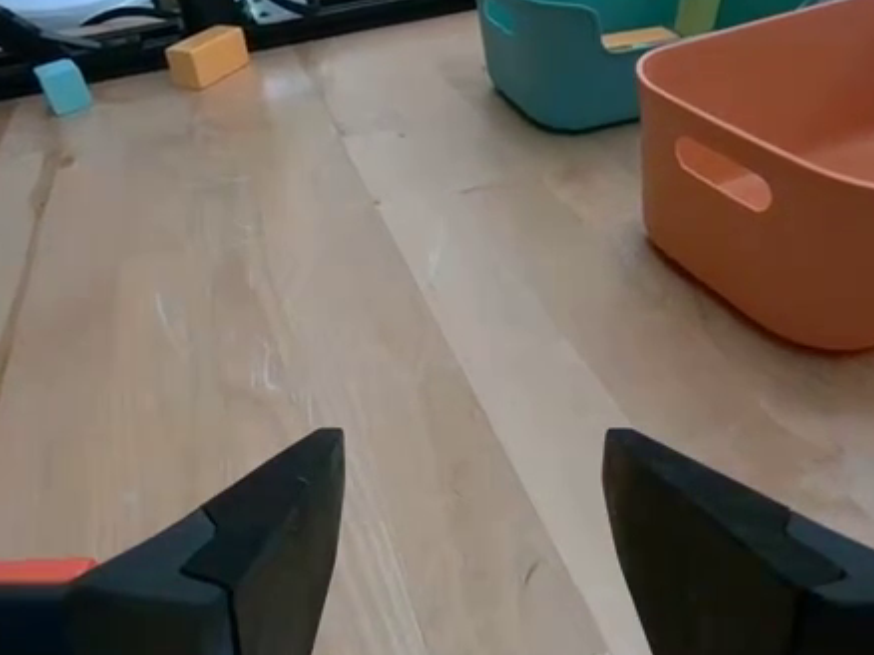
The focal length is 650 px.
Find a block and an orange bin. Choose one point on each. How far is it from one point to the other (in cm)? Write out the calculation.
Block: at (206, 56), depth ≈ 50.9 cm
Orange bin: at (845, 116), depth ≈ 34.5 cm
Difference in the image plane ≈ 40.9 cm
Depth difference = 50.9 − 34.5 = 16.4 cm
Distance = √(difference in the image plane² + depth difference²) = √(40.9² + 16.4²) = 44.1 cm
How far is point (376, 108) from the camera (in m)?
0.46
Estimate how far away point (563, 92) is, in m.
0.38
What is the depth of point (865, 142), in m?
0.35
